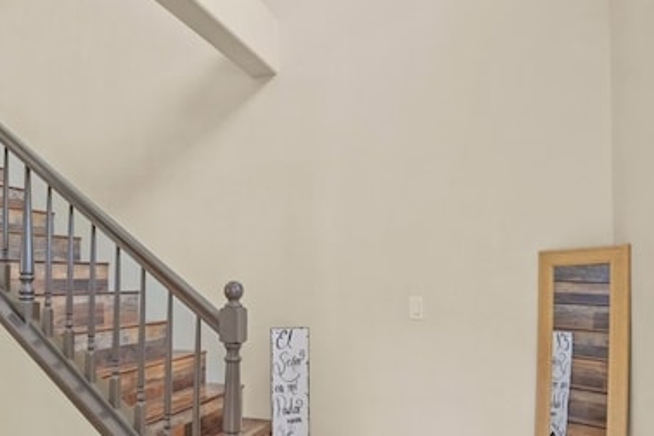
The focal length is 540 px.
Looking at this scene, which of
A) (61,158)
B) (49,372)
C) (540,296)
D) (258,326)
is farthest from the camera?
(61,158)

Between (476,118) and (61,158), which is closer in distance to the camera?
(476,118)

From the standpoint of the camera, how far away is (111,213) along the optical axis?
3.75m

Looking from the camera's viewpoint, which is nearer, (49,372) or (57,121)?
(49,372)

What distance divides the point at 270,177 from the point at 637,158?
1896 mm

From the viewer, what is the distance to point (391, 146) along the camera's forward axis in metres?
3.18

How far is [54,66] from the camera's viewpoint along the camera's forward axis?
4.03 metres

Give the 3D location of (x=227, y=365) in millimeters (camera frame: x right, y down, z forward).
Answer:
(-393, 581, 2042)

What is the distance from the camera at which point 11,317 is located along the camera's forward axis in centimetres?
236

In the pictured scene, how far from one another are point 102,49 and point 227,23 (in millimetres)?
1459

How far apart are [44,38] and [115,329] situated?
9.42 feet

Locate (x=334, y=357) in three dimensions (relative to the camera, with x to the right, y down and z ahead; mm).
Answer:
(39, 830, 3158)

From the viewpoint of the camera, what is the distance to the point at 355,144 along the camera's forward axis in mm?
3246

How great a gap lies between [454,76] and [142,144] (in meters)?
2.06

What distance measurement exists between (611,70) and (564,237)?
2.66 ft

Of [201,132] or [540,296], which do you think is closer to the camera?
[540,296]

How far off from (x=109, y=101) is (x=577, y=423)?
11.4ft

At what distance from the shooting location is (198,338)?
2132 millimetres

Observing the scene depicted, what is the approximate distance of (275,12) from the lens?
349cm

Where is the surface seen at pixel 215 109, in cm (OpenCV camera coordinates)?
(-74, -69, 354)

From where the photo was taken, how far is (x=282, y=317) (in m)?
3.28

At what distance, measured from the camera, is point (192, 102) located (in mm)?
3603

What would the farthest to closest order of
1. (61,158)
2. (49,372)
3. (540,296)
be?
(61,158) → (540,296) → (49,372)
